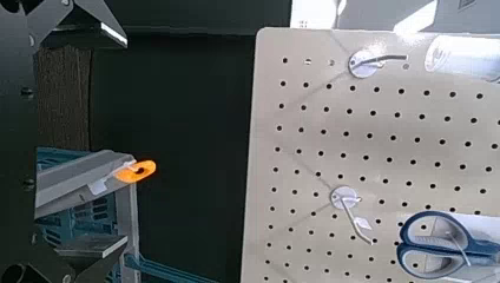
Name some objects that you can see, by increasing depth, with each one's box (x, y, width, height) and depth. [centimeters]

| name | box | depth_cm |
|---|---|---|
| blue scissors | [397, 211, 103, 68] | 25.0 |
| blue plastic crate | [35, 147, 86, 136] | 29.7 |
| metal pegboard hook | [349, 50, 59, 28] | 31.2 |
| white pegboard | [242, 28, 258, 255] | 32.2 |
| metal pegboard hook | [330, 186, 43, 59] | 34.5 |

